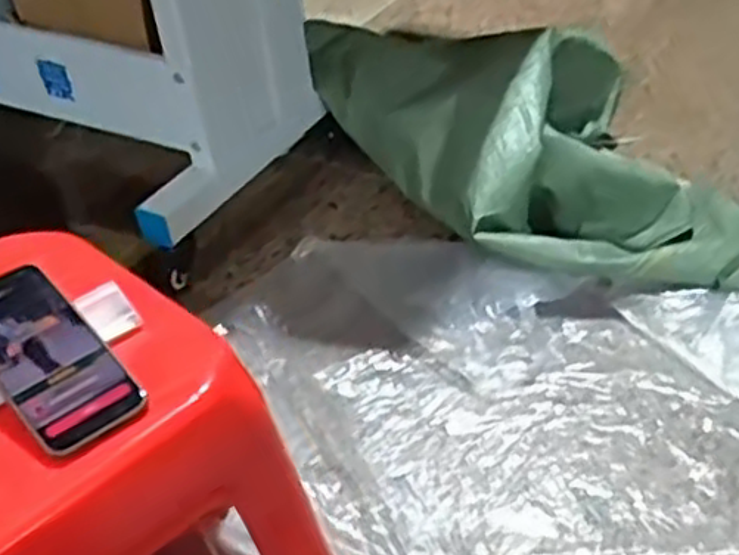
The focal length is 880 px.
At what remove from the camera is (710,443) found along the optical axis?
1.19 m

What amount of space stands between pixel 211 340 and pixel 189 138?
899mm

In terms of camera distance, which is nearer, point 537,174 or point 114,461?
point 114,461

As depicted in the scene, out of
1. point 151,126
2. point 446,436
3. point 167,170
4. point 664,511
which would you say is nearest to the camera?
point 664,511

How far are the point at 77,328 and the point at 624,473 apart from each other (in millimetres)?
789

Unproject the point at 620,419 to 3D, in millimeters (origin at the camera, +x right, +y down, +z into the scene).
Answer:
(360, 204, 1237)

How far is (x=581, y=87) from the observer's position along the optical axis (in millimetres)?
1731

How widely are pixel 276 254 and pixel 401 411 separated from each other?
47.0cm

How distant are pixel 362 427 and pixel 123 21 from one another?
80.5cm

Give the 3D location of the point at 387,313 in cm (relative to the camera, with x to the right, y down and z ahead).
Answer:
(2.9, 5.9, 142.5)

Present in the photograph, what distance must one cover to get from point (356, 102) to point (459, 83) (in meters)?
0.28

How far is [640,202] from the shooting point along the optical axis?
56.33 inches

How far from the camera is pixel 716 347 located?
4.349 feet

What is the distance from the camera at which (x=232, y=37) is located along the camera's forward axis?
1.50 metres

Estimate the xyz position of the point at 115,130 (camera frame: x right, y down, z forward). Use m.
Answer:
(-0.450, -0.259, 1.637)

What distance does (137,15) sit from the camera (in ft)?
5.08

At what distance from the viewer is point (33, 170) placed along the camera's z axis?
212.7 centimetres

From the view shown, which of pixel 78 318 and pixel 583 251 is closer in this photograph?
pixel 78 318

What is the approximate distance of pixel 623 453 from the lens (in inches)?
46.81

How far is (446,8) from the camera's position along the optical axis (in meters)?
2.45

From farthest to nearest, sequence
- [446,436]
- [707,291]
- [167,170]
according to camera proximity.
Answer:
[167,170], [707,291], [446,436]

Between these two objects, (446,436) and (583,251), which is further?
(583,251)

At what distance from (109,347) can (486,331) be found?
0.76 meters
